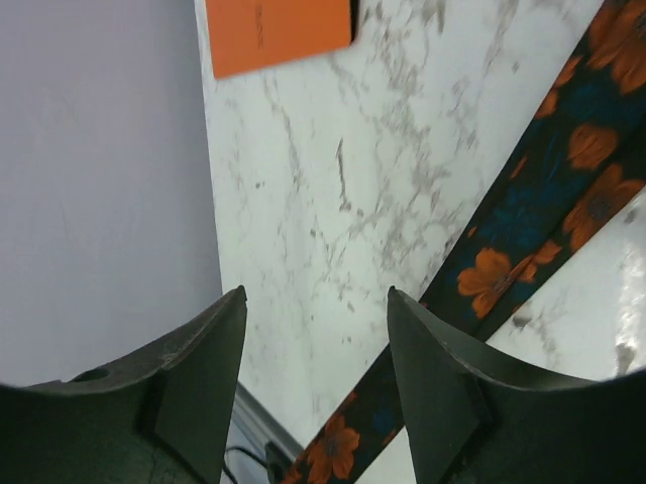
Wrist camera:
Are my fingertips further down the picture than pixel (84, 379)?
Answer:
no
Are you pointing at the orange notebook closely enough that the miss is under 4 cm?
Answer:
no
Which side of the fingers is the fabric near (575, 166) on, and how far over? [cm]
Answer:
12.0 cm to the right
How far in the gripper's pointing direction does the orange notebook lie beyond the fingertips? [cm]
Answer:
36.8 cm
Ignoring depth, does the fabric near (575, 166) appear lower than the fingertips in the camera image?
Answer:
no
